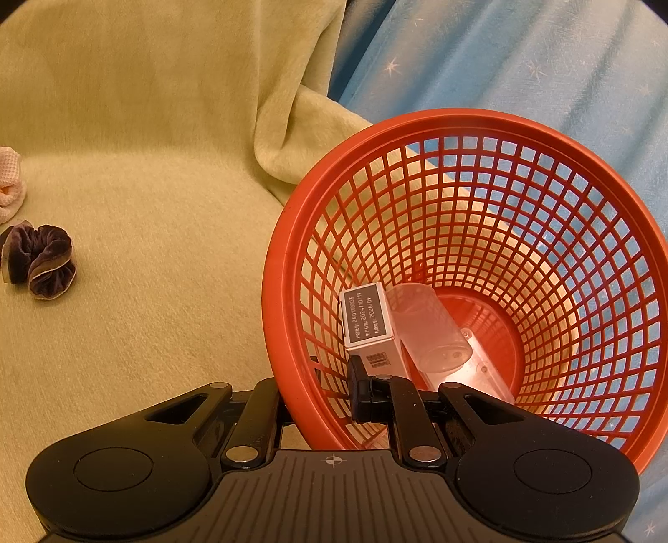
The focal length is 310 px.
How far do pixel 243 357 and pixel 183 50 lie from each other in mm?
316

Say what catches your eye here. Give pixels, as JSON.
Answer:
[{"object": "round orange plastic mesh basket", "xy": [522, 259]}, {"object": "white carton", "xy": [370, 326]}]

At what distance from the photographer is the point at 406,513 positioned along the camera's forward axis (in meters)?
0.04

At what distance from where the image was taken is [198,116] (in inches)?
11.69

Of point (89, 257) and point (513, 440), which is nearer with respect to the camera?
point (513, 440)

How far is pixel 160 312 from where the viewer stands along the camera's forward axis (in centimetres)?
23.4

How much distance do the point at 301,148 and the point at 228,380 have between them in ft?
1.08

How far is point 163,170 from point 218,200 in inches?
3.63

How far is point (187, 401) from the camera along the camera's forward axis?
74 millimetres

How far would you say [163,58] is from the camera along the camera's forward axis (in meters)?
0.21

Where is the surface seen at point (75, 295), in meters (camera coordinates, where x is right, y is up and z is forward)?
(-0.224, -0.017, 0.188)

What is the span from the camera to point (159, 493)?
0.04 m

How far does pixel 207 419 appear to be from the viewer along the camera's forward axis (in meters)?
0.06

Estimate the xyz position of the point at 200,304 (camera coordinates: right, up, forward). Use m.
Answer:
(-0.130, -0.027, 0.267)

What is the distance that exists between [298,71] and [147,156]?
21.8 centimetres

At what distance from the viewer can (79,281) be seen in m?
0.20

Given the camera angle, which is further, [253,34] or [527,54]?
[527,54]

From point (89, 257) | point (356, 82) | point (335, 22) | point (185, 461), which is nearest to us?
point (185, 461)
